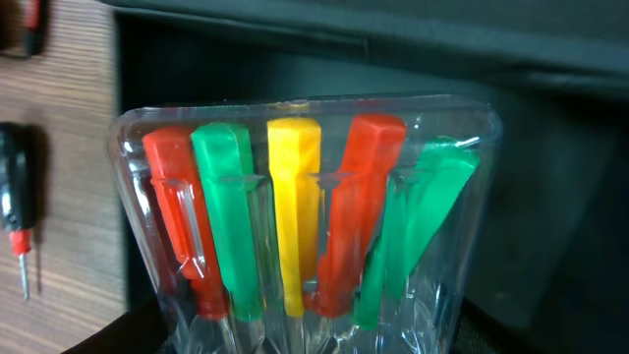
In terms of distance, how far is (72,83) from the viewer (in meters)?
0.193

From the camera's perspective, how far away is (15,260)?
24.7 cm

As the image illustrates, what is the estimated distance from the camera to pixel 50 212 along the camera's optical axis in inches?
8.89

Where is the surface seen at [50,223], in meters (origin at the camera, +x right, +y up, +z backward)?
(-0.189, -0.035, -0.229)

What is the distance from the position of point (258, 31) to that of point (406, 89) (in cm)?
7.9

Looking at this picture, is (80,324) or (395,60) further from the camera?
(80,324)

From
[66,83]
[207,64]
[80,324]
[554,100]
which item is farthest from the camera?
[80,324]

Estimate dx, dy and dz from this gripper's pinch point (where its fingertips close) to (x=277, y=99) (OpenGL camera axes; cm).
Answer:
(-1.8, 7.5, -7.5)

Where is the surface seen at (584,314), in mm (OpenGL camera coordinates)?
(148, -75, -172)

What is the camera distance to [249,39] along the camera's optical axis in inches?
6.42

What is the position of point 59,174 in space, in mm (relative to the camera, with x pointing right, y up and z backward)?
(-171, 1, -215)

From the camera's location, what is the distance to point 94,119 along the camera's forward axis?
0.197 meters

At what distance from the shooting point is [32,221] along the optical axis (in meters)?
0.224

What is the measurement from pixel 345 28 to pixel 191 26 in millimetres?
82

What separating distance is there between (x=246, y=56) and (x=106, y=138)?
108 millimetres

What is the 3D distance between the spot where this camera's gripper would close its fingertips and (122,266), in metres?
0.193

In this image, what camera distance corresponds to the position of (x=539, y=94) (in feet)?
0.481

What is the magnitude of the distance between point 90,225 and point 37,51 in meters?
0.115

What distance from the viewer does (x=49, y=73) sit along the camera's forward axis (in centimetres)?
19.4

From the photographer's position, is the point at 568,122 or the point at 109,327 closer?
the point at 109,327

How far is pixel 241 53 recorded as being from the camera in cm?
16.7

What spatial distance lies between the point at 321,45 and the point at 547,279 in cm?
17.2

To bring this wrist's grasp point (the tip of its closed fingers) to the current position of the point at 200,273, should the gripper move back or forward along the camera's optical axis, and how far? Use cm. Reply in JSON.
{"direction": "back", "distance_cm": 3.0}

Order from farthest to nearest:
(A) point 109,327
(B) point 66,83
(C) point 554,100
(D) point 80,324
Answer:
(D) point 80,324, (B) point 66,83, (C) point 554,100, (A) point 109,327

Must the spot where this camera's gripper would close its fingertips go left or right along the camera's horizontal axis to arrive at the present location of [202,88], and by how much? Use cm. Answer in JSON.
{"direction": "left", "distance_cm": 6.0}

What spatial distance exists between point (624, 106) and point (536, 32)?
0.052 metres

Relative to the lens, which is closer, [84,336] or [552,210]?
[552,210]
